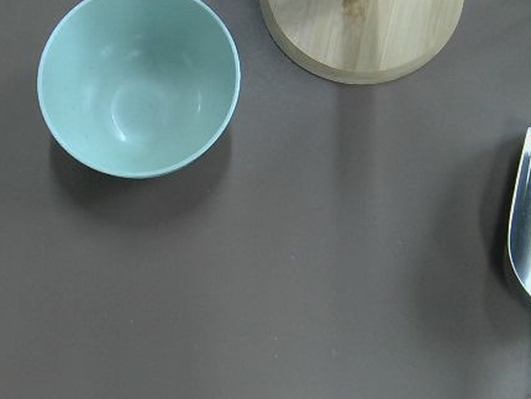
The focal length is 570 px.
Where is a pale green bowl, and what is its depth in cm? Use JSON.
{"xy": [140, 69], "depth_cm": 42.4}
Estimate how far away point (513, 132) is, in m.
0.41
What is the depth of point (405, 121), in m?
0.42
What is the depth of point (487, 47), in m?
0.42
